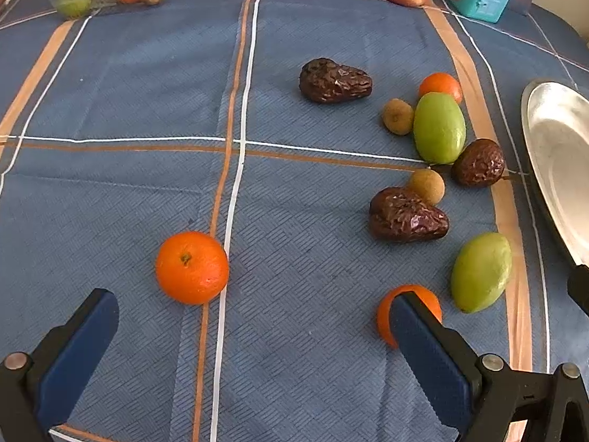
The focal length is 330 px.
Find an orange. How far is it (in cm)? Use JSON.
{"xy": [190, 258], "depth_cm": 15.8}
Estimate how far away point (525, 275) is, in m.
0.167
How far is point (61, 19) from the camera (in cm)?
31.9
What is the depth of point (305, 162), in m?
0.213
